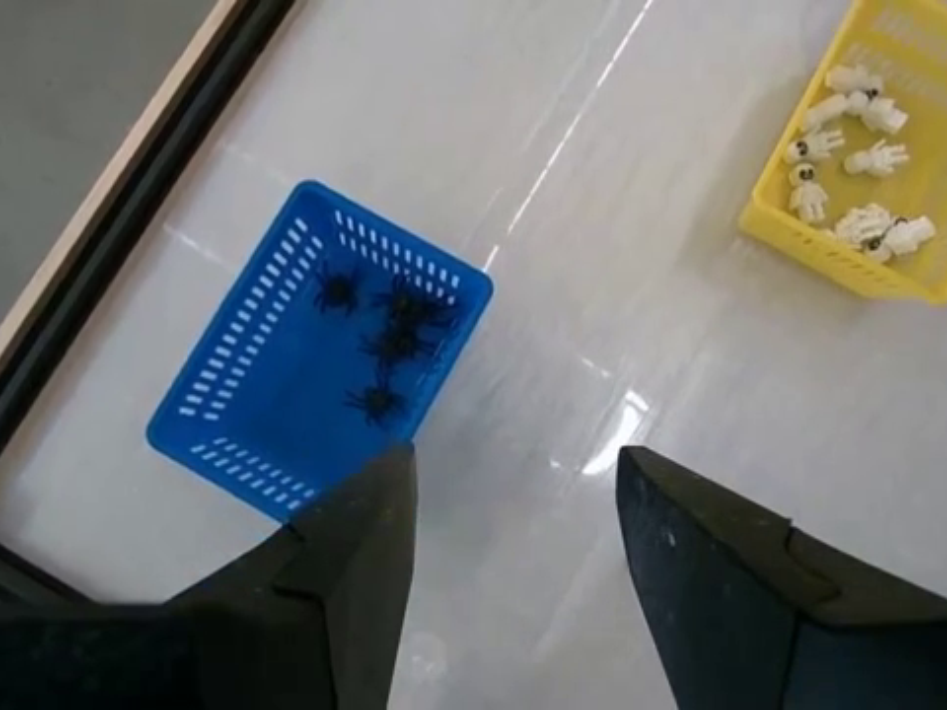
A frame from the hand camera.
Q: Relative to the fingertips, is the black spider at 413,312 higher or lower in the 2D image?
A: Higher
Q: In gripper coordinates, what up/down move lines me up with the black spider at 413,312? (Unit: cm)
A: 4.2 centimeters down
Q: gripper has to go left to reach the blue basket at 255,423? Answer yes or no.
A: Yes
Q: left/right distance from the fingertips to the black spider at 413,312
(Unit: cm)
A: 3.8 centimeters left
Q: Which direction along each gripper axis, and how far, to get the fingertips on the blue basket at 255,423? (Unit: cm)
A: 12.7 centimeters left, 10.0 centimeters down, 22.9 centimeters forward
